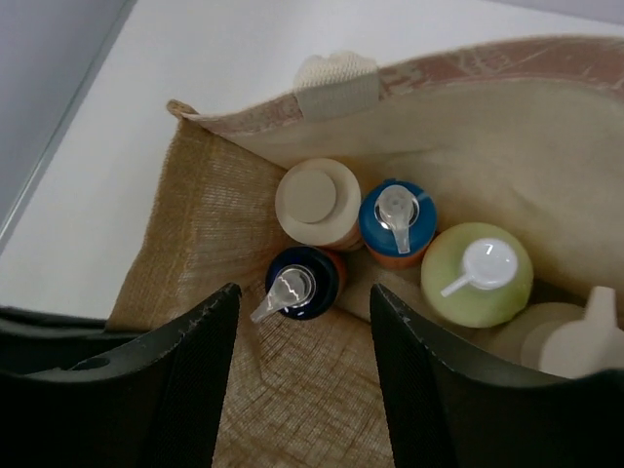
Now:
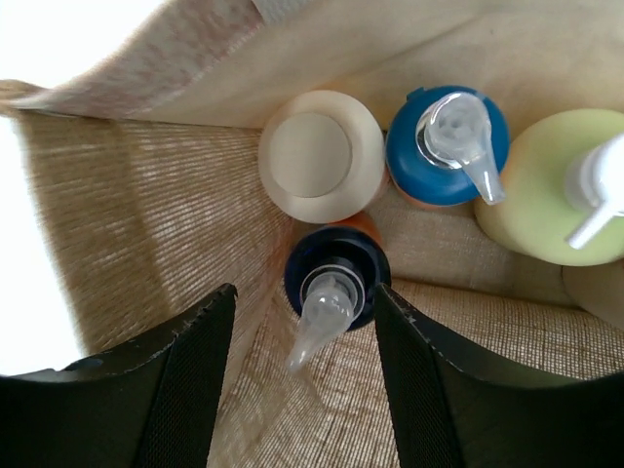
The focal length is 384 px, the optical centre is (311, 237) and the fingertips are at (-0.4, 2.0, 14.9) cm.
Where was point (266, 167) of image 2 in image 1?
[281, 193]
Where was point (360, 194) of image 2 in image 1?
[333, 232]
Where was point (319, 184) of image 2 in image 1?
[308, 215]
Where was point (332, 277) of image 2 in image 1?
[299, 273]
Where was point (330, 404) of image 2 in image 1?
[266, 380]
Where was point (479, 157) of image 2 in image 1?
[401, 225]
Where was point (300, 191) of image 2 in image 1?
[296, 216]
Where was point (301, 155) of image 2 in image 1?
[304, 194]
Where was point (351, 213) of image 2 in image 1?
[323, 242]
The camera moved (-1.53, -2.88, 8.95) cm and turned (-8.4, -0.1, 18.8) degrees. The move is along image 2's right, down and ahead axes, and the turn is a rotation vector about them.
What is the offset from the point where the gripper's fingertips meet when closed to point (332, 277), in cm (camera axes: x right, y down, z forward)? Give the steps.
Match in image 1: (299, 273)
Lens distortion: small
With the camera's turn undone = (299, 273) rotated by (8.4, 0.1, -18.8) degrees = (303, 219)
Shift in y = 219 - 277 = -58 px
Pixels from centre = 219 - 237 = -18 px
Depth = (focal length * move down - pixels from centre * move ahead) / shift = (384 * (-2.88) - (-18) * 8.95) / (-58) = (-1105.92 - (-161.1)) / (-58) = -944.82 / (-58) = 16.3 cm
Right of the camera = (x - centre x) * depth / focal length = (332 - 311) * 16.3 / 384 = 0.9 cm
Down from the camera = (y - centre y) * depth / focal length = (277 - 237) * 16.3 / 384 = 1.7 cm
Offset = (right, down, depth) - fingertips = (0.9, 1.7, 16.3) - (-0.4, 2.0, 14.9) = (1.3, -0.3, 1.4) cm
Is that point where the fingertips would close? maybe
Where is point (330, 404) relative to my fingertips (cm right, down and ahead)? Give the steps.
Match in image 1: (266, 380)
Lens distortion: small
With the camera's turn undone = (266, 380) rotated by (8.4, 0.1, -18.8) degrees = (306, 326)
Shift in y = 326 - 404 = -78 px
Pixels from centre = 326 - 237 = 89 px
Depth = (focal length * move down - pixels from centre * move ahead) / shift = (384 * (-2.88) - 89 * 8.95) / (-78) = (-1105.92 - 796.55) / (-78) = -1902.47 / (-78) = 24.4 cm
Right of the camera = (x - centre x) * depth / focal length = (330 - 311) * 24.4 / 384 = 1.2 cm
Down from the camera = (y - centre y) * depth / focal length = (404 - 237) * 24.4 / 384 = 10.6 cm
Offset = (right, down, depth) - fingertips = (1.2, 10.6, 24.4) - (-0.4, 2.0, 14.9) = (1.6, 8.6, 9.5) cm
Is that point where the fingertips would close? no
